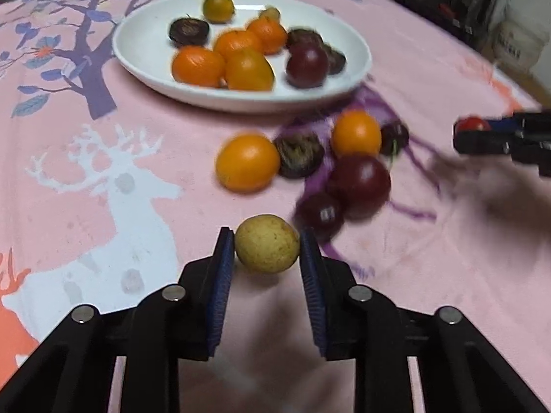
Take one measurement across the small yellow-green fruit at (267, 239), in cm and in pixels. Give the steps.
Real size ~ 2.5 cm
Opposite edges: (267, 214), (267, 274)
Size in pixels = 274 - 214 = 60 px
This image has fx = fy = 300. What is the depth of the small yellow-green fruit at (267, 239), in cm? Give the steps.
Depth = focal length * real size / size in pixels = 300 * 2.5 / 60 = 12.5 cm
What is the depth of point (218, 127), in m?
0.22
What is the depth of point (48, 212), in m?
0.15
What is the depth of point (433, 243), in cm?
17.4
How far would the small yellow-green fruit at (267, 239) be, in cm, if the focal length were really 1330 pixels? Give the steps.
Depth = focal length * real size / size in pixels = 1330 * 2.5 / 60 = 55.4 cm
